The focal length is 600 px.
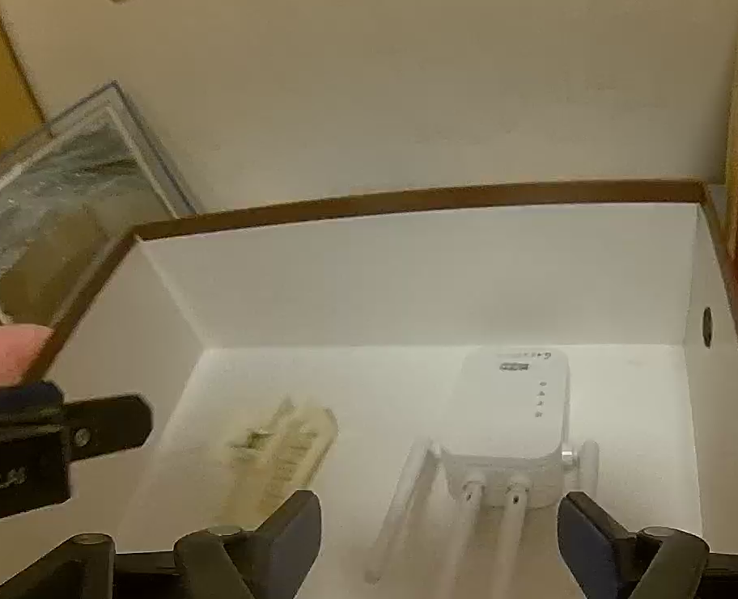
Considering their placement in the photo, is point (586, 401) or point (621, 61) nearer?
point (586, 401)

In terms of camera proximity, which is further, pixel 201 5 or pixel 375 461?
pixel 201 5

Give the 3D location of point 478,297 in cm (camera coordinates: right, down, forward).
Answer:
(6.2, -0.1, 34.1)

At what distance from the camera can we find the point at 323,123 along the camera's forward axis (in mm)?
500

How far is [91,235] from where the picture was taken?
498 millimetres

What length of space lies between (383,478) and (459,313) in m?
0.11

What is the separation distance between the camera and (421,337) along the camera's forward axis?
377 millimetres

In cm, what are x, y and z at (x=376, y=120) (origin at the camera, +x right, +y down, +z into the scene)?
(0.4, -14.9, 48.9)

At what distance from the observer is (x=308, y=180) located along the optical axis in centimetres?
54.4

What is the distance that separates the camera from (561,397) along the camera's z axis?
278mm

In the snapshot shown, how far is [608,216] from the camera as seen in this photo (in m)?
0.28

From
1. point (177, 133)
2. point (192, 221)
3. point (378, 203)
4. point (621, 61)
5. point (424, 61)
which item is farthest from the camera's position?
point (177, 133)

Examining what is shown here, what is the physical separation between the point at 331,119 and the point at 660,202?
12.04 inches

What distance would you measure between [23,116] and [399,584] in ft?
1.80

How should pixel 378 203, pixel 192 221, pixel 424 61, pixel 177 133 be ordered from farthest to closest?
pixel 177 133 > pixel 424 61 > pixel 192 221 > pixel 378 203

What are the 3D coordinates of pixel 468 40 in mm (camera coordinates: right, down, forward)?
(70, -198, 424)

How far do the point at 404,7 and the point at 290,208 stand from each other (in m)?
0.20

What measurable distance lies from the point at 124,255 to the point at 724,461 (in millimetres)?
355

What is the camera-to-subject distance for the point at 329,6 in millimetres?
430

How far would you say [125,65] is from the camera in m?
0.50

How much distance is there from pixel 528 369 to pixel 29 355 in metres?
0.34

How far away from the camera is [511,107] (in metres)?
0.45

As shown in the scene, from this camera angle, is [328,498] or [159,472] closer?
[328,498]
